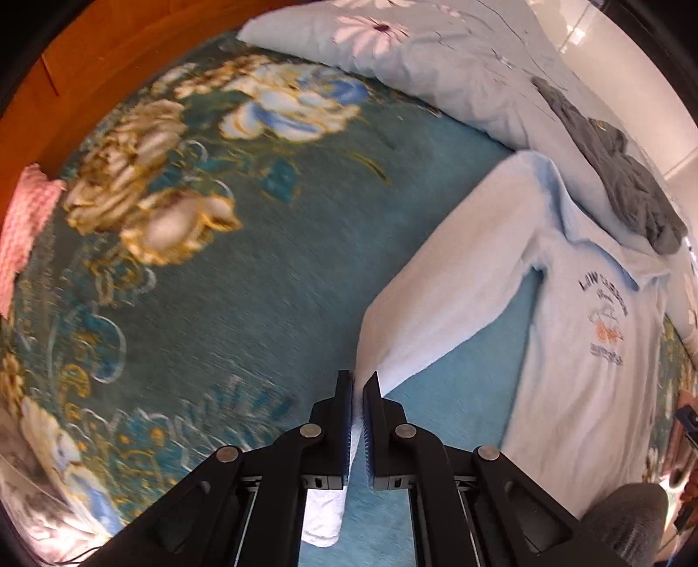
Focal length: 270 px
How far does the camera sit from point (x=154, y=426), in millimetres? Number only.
150
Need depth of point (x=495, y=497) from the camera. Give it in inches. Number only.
1.8
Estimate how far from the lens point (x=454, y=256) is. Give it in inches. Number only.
6.8
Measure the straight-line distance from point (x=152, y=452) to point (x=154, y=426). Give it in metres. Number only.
0.023
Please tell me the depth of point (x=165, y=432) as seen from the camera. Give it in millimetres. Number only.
151
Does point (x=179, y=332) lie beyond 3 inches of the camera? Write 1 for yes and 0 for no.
1
